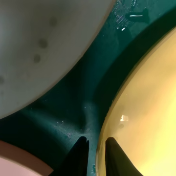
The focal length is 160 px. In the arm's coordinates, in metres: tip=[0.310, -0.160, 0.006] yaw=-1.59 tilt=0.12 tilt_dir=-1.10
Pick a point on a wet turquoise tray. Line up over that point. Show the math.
Wet turquoise tray: at (81, 88)
Spot straight below the gripper: (93, 133)
Offset right in the picture ≈ -0.008 m
Offset up in the picture ≈ 0.033 m
Picture right, in the arm's axes = (cos(yaw), sin(yaw)) = (cos(-1.59), sin(-1.59)) = (-0.019, -1.000)
Picture up, in the arm's axes = (-sin(yaw), cos(yaw)) = (1.000, -0.019)
Move = offset right × picture right + offset up × picture up = -0.008 × (-0.019, -1.000) + 0.033 × (1.000, -0.019) = (0.033, 0.007) m
Goal = tip + move = (0.310, -0.160) + (0.033, 0.007) = (0.343, -0.153) m
Distance to move = √(0.033² + 0.007²) = 0.034 m
Lined up already (within 0.02 m)? 0.034 ≥ 0.02, so no
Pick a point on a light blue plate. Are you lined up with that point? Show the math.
Light blue plate: at (8, 53)
Spot straight below the gripper: (93, 133)
Offset right in the picture ≈ -0.042 m
Offset up in the picture ≈ 0.053 m
Picture right, in the arm's axes = (cos(yaw), sin(yaw)) = (cos(-1.59), sin(-1.59)) = (-0.019, -1.000)
Picture up, in the arm's axes = (-sin(yaw), cos(yaw)) = (1.000, -0.019)
Move = offset right × picture right + offset up × picture up = -0.042 × (-0.019, -1.000) + 0.053 × (1.000, -0.019) = (0.054, 0.041) m
Goal = tip + move = (0.310, -0.160) + (0.054, 0.041) = (0.364, -0.119) m
Distance to move = √(0.054² + 0.041²) = 0.068 m
Lined up (within 0.02 m)? 0.068 ≥ 0.02, so no
